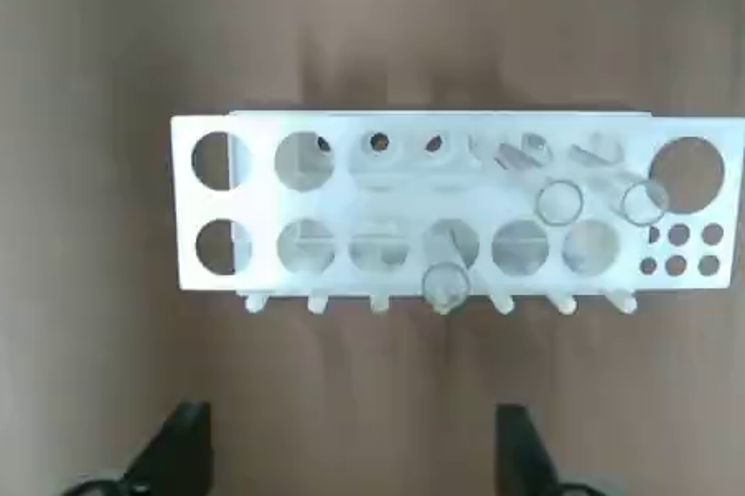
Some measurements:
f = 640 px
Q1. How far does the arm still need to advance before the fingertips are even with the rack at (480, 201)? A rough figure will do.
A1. The rack at (480, 201) is 10cm ahead.

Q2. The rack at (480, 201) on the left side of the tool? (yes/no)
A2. no

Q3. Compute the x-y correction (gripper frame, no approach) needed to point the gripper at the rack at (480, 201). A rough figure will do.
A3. It's 4cm to the right and 4cm up.

